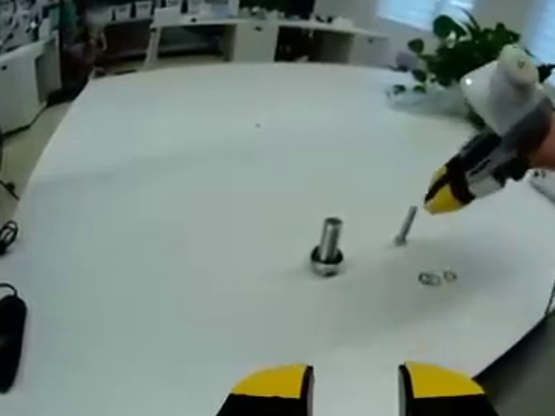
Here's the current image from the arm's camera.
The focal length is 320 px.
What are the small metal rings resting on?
The small metal rings are resting on the white table.
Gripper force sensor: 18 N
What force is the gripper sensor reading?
The gripper force sensor reads 18 N.
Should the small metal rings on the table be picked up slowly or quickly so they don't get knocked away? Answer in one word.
Slowly
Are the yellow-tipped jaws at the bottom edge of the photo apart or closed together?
Apart
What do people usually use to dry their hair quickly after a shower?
A hair dryer
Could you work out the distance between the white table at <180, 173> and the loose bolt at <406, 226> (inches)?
About 14 inches.
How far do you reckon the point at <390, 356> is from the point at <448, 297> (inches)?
Straight line: 5 inches.
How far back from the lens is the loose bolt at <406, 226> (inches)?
The loose bolt at <406, 226> sits about 15 inches away.
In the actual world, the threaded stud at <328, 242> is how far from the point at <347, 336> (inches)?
I get 4 inches.
